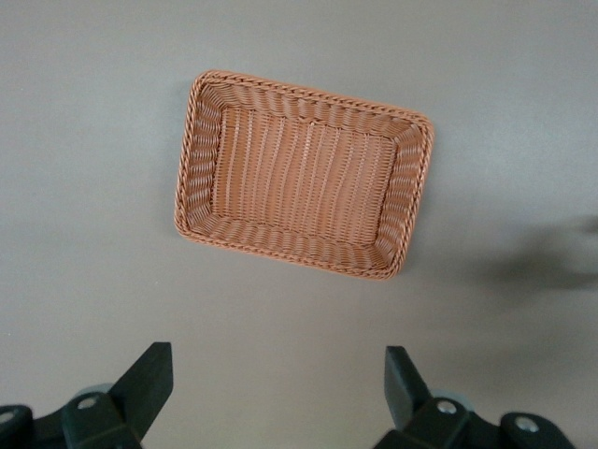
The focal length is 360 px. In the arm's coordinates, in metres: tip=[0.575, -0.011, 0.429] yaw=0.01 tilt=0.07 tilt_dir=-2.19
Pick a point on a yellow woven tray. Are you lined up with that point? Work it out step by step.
Yellow woven tray: pixel (300, 175)
Going straight down, the gripper lands at: (306, 228)
Gap right in the picture: about -0.008 m
Gap up in the picture: about 0.085 m
Picture right, in the arm's axes = (cos(yaw), sin(yaw)) = (cos(0.01), sin(0.01)) = (1.000, 0.010)
Picture up, in the arm's axes = (-sin(yaw), cos(yaw)) = (-0.010, 1.000)
Move = gap right * picture right + gap up * picture up = -0.008 * (1.000, 0.010) + 0.085 * (-0.010, 1.000) = (-0.009, 0.085) m
Goal = tip + move = (0.575, -0.011) + (-0.009, 0.085) = (0.566, 0.074) m
Length of the move = sqrt((-0.009)^2 + 0.085^2) = 0.085 m
Lined up (within 0.02 m)? 0.085 >= 0.02, so no
